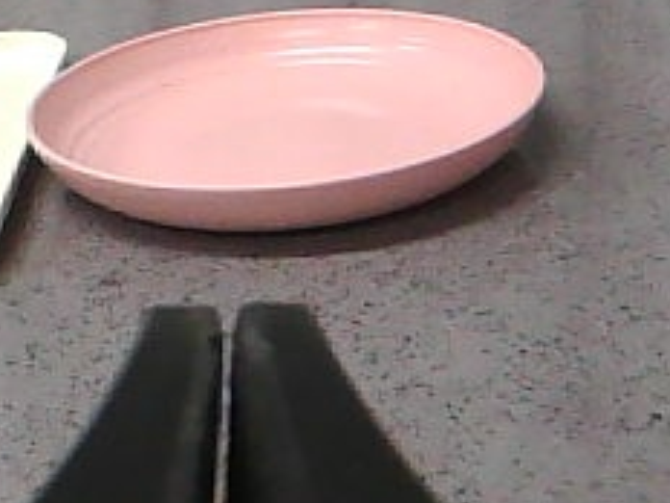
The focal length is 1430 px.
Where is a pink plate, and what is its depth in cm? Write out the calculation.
Position in the image: (272, 119)
Endpoints: (33, 139), (537, 101)
Size in the image = sqrt((537 - 33)^2 + (139 - 101)^2) = 505 px
Real size: about 18.8 cm
Depth = focal length * real size / size in the image = 1430 * 18.8 / 505 = 53.2 cm
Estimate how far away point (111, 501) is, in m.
0.085
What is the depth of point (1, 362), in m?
0.424
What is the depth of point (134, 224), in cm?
50.6
